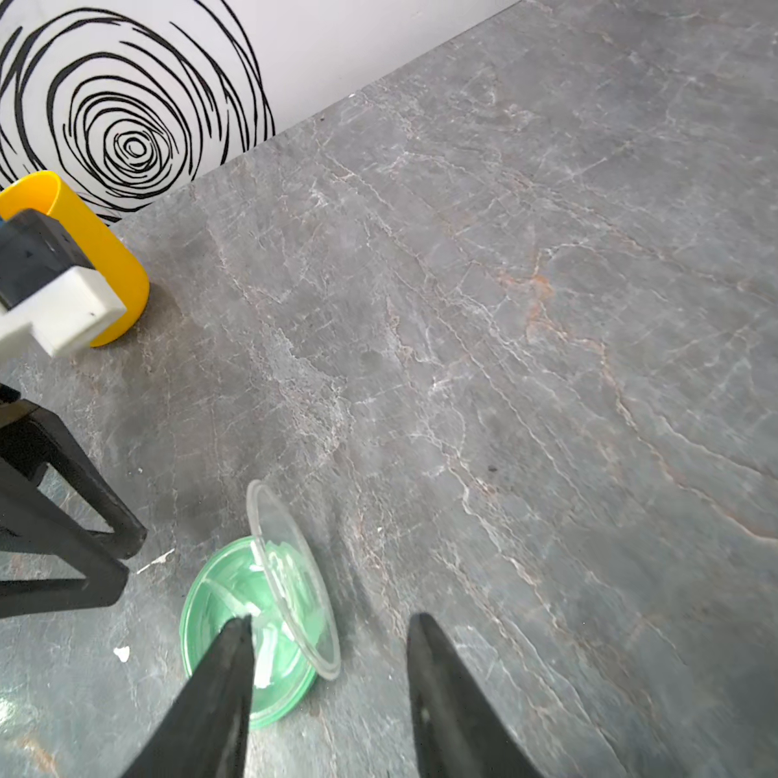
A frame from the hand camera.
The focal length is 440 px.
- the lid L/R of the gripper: Left
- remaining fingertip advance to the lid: 3.6 inches
